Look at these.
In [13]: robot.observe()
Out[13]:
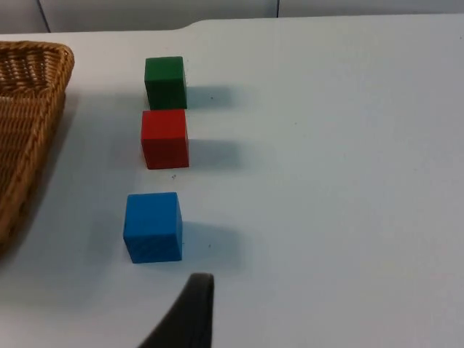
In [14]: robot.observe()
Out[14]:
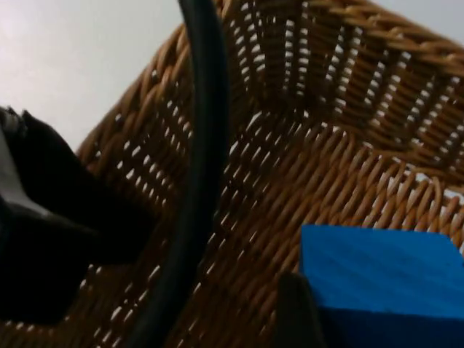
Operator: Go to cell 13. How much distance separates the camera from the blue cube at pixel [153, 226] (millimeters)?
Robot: It's 417 mm away.
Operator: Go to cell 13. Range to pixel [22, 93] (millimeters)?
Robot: I'd estimate 614 mm.
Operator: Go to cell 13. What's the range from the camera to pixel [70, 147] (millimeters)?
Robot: Estimated at 568 mm.
